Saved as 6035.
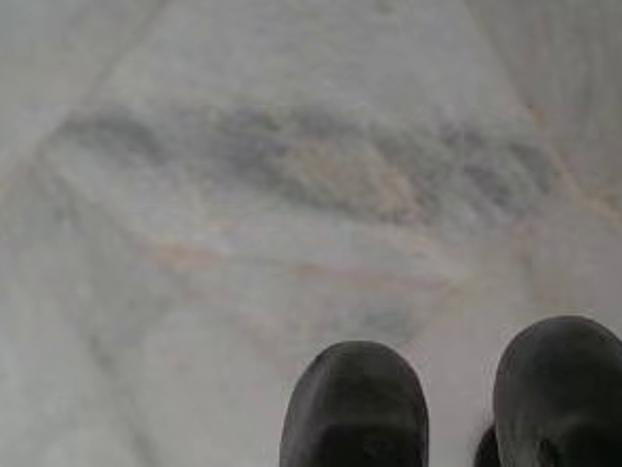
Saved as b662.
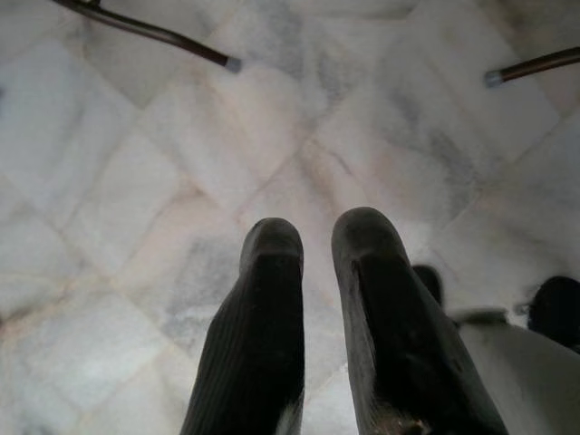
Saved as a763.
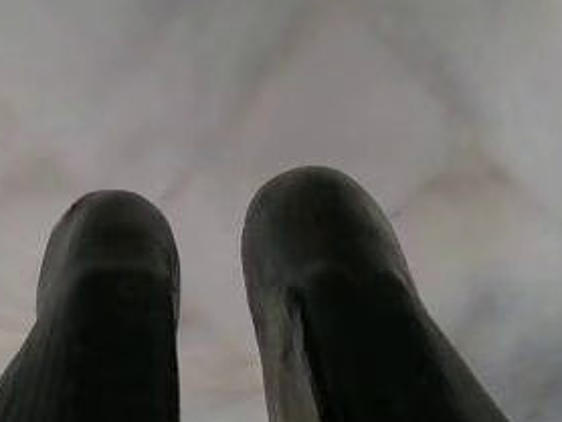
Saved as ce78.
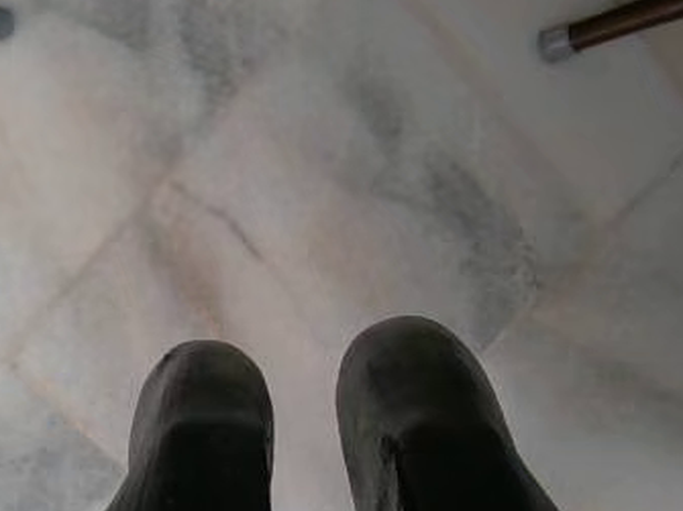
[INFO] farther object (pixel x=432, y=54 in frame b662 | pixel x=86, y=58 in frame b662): pixel x=86, y=58 in frame b662
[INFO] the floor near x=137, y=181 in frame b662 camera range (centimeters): 70.6
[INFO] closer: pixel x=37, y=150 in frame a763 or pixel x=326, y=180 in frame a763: pixel x=326, y=180 in frame a763
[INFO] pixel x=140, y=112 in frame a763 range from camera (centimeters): 66.9
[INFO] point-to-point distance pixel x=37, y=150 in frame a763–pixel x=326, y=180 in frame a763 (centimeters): 60.3
